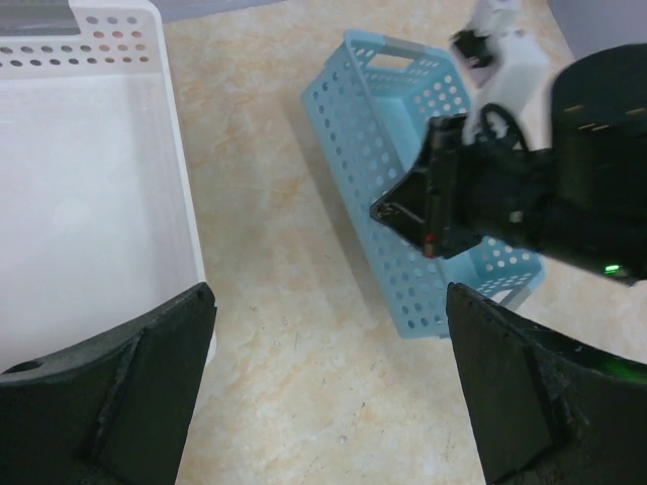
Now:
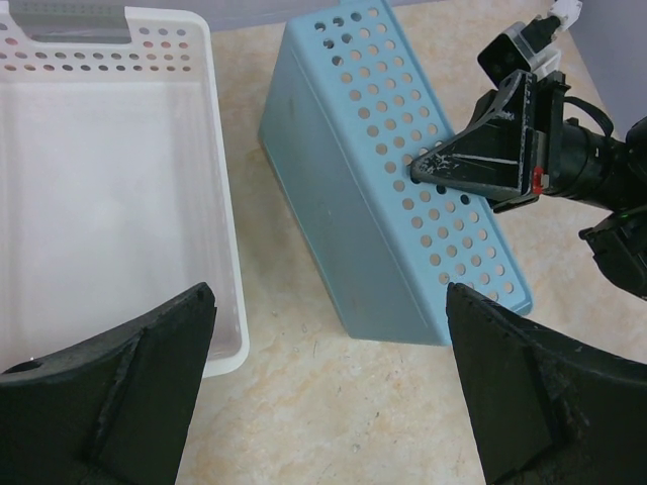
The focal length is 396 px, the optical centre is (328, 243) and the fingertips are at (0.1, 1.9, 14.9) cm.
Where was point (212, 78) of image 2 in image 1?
[166, 66]
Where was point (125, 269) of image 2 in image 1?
[92, 271]
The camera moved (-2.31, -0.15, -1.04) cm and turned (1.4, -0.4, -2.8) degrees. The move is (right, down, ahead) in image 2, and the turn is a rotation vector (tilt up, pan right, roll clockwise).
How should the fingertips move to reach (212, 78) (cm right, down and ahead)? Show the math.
In image 1: (166, 66)
Lens distortion: small
Without the rotation = (166, 66) rotated by (-1.4, 0.4, 2.8) degrees = (179, 70)
Disparity in x = 179 - 212 = -33 px
Pixels from centre = 179 - 328 = -149 px
Depth = (focal length * move right - pixels from centre * move ahead) / disparity = (396 * (-2.31) - (-149) * (-1.04)) / (-33) = (-914.76 - 154.96) / (-33) = -1069.72 / (-33) = 32.4 cm
Right of the camera = (x - centre x) * depth / focal length = (212 - 328) * 32.4 / 396 = -9.5 cm
Down from the camera = (y - centre y) * depth / focal length = (78 - 243) * 32.4 / 396 = -13.5 cm
From the fingertips = (right, down, depth) - fingertips = (-9.5, -13.5, 32.4) - (0.1, 1.9, 14.9) = (-9.6, -15.4, 17.5) cm
Would the fingertips close on that exact spot? no
